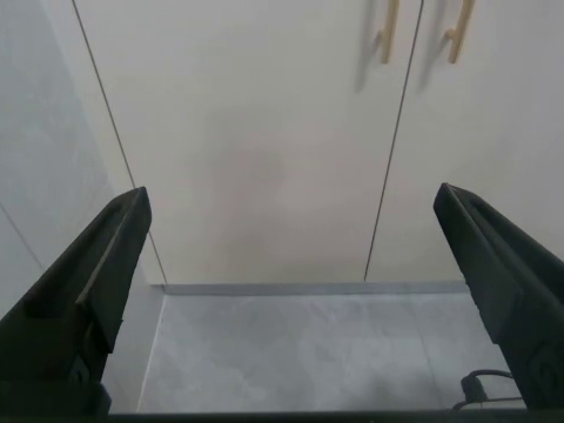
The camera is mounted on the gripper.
Check which of the point at (142, 41) and the point at (125, 351) is farther from the camera. -> the point at (125, 351)
Tell which is farther away: the point at (236, 207) or the point at (505, 101). -> the point at (236, 207)
From the camera, how far is the point at (14, 162)? Roughly is fine. -> 407 millimeters
Along the viewing direction, how far away is the point at (396, 19)? Roughly is fine. -> 446 millimeters
Can you tell how far the point at (531, 113) is from the camera? Roughly is fine. -> 535 millimeters
